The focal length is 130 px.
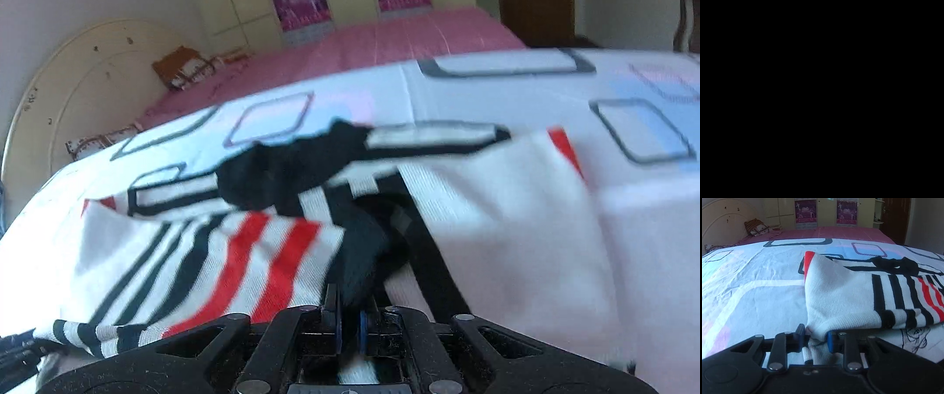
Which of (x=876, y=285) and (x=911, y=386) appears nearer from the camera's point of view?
(x=911, y=386)

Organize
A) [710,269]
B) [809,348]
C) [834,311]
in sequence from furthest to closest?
[710,269] → [834,311] → [809,348]

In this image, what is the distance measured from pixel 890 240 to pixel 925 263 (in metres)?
1.194

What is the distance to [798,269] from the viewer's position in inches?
11.27

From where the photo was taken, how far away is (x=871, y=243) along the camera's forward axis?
0.451 metres

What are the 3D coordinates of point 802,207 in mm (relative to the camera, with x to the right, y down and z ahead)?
(-349, -1581, 1975)

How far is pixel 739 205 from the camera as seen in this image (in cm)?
112.7

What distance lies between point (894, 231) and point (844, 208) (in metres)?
1.507

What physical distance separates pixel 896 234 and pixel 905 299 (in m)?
3.413

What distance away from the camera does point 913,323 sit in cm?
14.9

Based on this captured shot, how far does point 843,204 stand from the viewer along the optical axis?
77.34 inches

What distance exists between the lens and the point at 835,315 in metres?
0.160

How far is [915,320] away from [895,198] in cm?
342.2

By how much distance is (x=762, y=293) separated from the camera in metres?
0.221

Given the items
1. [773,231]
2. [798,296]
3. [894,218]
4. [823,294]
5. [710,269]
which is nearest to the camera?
[823,294]

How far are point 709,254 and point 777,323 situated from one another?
60.0cm

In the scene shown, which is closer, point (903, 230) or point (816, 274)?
point (816, 274)

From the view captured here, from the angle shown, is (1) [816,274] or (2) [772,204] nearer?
(1) [816,274]

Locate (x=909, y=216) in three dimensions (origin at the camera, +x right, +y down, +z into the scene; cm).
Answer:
(220.2, -197.4, 238.3)

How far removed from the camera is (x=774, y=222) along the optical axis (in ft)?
6.884

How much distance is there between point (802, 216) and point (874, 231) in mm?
1308

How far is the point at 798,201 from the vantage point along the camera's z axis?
74.47 inches

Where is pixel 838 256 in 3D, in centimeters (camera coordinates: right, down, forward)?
(4.2, -10.5, 34.4)
